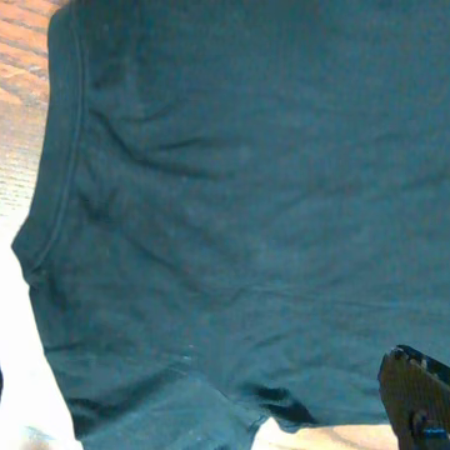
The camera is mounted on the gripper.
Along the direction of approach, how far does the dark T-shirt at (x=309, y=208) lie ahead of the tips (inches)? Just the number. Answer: 8.4
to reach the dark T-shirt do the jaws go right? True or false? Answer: true
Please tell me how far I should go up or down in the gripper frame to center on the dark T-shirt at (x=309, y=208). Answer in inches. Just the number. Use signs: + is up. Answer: -2.0
